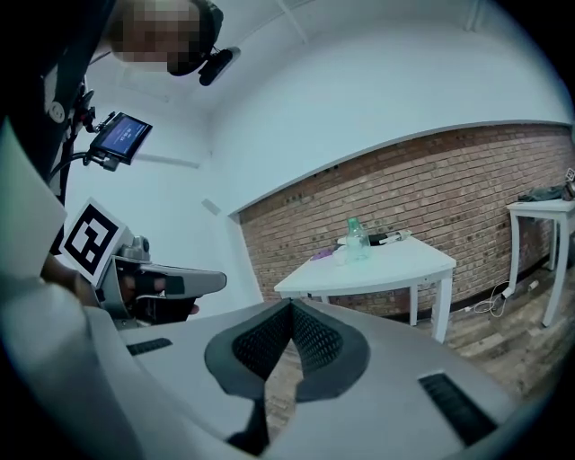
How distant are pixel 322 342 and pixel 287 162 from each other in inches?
46.04

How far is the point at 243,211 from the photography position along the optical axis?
153.5 centimetres

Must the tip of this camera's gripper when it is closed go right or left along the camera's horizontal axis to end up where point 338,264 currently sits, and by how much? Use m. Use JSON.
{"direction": "right", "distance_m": 0.248}

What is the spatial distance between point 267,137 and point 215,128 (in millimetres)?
1075

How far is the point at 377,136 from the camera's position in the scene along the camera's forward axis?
0.706 metres

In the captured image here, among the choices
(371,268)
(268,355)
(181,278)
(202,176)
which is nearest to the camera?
(268,355)

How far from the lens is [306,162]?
965 mm

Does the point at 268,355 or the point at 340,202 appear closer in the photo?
the point at 268,355

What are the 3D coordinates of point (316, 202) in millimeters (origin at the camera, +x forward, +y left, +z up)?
(1115, -203, 247)

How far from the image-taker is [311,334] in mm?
77

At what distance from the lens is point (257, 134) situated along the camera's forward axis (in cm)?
114.7

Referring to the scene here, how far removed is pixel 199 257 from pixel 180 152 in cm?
122.5

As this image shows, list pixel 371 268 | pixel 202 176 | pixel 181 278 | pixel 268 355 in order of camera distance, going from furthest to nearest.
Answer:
pixel 202 176 > pixel 371 268 > pixel 181 278 > pixel 268 355

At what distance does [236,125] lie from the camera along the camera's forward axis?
1267 millimetres

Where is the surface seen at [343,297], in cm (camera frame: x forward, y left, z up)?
(105.0, -43.6, -56.6)

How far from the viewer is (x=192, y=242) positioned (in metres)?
1.191

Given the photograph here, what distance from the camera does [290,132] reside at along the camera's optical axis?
3.250 ft

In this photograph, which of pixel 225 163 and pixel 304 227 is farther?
pixel 225 163

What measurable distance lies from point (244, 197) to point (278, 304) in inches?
53.32

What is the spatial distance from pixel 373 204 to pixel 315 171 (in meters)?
0.499

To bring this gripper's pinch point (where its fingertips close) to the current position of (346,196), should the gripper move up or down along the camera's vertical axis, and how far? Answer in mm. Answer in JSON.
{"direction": "up", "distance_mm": 330}

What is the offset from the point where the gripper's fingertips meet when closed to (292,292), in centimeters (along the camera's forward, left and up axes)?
(51.6, -0.6, -24.1)

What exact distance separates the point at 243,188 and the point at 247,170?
187 millimetres

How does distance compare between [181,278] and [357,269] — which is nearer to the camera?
[181,278]

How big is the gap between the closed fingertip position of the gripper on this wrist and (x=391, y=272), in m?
0.518

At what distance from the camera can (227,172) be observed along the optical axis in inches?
54.86

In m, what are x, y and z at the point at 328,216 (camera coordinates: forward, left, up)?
(1.079, -0.292, 0.121)
